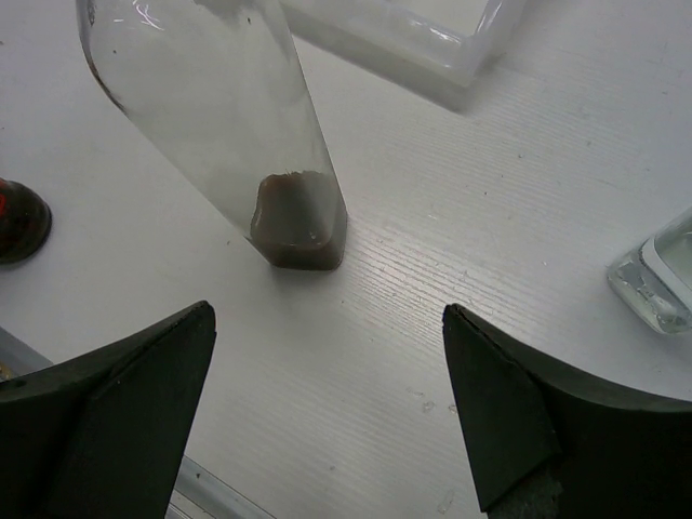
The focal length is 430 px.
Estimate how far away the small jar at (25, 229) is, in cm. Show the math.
True size ≈ 5.4 cm
Endpoints: (25, 187), (25, 258)
Size in the image = 258 - 187 = 71 px
Depth = focal length × true size / size in the image = 430 × 5.4 / 71 = 32.7 cm
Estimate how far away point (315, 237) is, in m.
0.241
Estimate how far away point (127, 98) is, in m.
0.132
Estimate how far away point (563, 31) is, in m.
0.325
